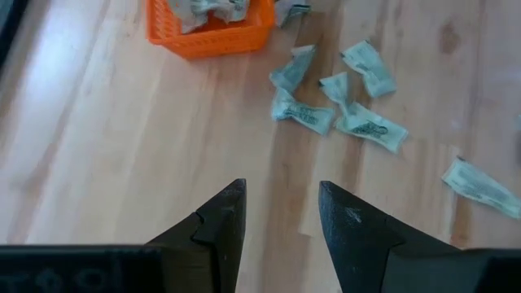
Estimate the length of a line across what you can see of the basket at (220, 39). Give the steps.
Actual size ≈ 10.7 cm
Edge pixels: (146, 29), (270, 29)
Size in the image = 270 − 146 = 124 px
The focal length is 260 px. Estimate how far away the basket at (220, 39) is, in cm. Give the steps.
Distance = focal length × actual size ÷ size in the image = 260 × 10.7 ÷ 124 = 22.4 cm
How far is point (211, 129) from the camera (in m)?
0.268
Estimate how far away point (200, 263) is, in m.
0.051
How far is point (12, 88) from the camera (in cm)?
29.1
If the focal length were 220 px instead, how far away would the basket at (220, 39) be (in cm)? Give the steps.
Distance = focal length × actual size ÷ size in the image = 220 × 10.7 ÷ 124 = 19.0 cm
